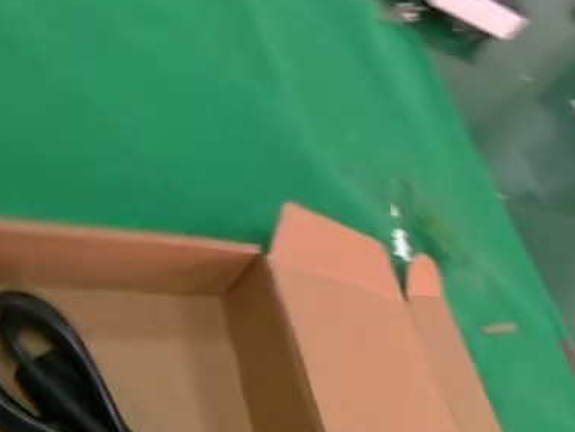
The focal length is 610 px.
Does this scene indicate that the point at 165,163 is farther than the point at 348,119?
No

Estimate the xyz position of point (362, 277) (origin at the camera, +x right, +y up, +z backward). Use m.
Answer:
(0.056, -0.046, -0.451)

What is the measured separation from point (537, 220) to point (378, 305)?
2.29 metres

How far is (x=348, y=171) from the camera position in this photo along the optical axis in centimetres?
56.2

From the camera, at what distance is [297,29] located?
664mm

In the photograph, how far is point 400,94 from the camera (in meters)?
0.71

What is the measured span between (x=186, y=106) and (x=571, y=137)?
3259 millimetres

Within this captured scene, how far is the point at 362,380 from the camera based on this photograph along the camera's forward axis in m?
0.37

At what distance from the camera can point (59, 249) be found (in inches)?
12.24

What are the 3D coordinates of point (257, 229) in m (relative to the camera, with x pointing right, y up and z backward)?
(-0.022, -0.011, -0.451)

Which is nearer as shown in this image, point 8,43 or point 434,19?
point 8,43

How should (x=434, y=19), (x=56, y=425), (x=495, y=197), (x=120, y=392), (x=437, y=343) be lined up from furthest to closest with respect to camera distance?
(x=434, y=19) > (x=495, y=197) > (x=437, y=343) > (x=120, y=392) > (x=56, y=425)

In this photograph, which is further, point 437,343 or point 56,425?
point 437,343

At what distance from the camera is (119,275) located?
344mm

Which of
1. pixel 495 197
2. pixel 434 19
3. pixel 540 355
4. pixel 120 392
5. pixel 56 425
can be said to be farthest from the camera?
pixel 434 19

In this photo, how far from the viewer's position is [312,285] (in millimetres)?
389

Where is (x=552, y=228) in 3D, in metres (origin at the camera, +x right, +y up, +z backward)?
(1.138, -0.053, -2.561)

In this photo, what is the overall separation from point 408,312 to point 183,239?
22.2 cm

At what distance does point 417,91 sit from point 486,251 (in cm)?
23.3

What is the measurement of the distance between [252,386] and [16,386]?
132 millimetres

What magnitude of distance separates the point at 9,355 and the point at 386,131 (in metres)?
0.45

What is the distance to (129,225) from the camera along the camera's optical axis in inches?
15.34

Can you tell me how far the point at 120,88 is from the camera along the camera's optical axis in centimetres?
45.9
